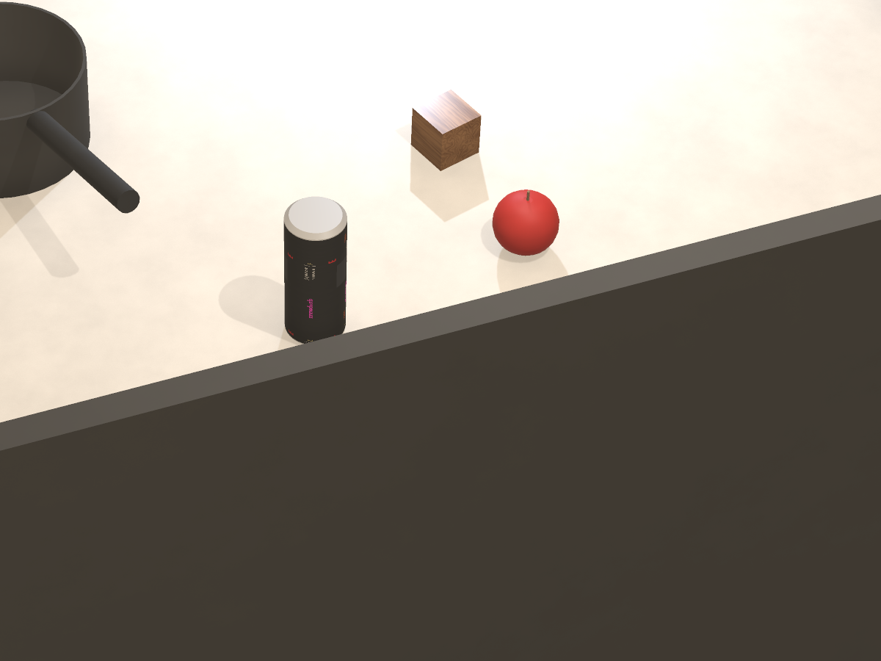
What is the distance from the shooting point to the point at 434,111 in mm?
2283

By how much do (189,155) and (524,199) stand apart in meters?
0.331

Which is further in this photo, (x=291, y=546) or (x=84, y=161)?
(x=84, y=161)

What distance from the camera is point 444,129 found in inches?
89.20

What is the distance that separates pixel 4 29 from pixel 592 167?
1.863 ft

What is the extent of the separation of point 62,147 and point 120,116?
195mm

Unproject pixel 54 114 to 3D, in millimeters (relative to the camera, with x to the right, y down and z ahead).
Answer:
(-346, -193, 2205)

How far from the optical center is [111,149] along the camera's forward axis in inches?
90.44

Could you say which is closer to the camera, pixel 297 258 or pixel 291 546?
pixel 291 546

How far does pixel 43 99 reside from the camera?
233.7cm

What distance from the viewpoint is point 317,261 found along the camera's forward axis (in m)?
2.051

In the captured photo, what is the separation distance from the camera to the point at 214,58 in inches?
94.31

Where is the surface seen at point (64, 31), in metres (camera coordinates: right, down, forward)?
(-0.348, -0.277, 2.282)

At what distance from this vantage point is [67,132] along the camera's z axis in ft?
7.080

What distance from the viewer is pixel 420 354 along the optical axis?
1.413m

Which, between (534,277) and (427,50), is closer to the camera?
(534,277)

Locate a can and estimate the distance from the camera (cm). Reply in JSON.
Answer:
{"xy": [315, 269], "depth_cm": 205.8}

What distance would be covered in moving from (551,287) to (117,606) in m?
0.321
